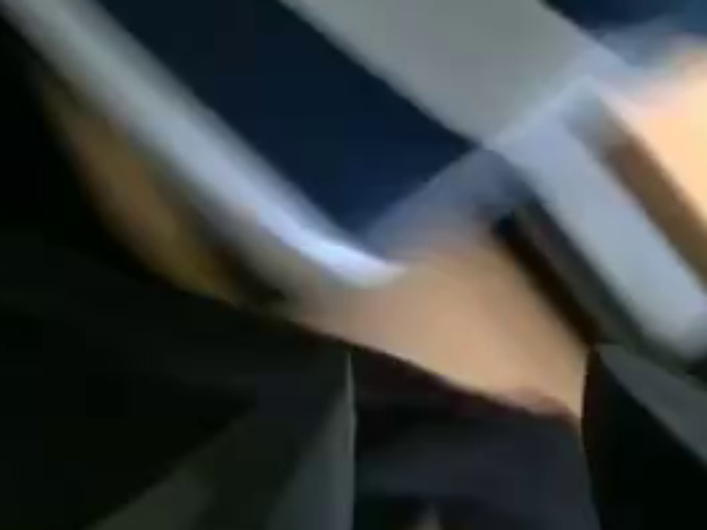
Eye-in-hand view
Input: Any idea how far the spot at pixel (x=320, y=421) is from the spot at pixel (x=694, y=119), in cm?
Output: Around 36.4 centimetres
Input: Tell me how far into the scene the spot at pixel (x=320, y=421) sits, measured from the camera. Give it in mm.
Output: Around 83 millimetres
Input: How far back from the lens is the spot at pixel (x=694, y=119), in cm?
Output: Around 39.9 centimetres
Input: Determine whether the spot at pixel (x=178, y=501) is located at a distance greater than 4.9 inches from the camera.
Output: No
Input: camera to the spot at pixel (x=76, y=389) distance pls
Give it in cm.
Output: Around 27.8 centimetres
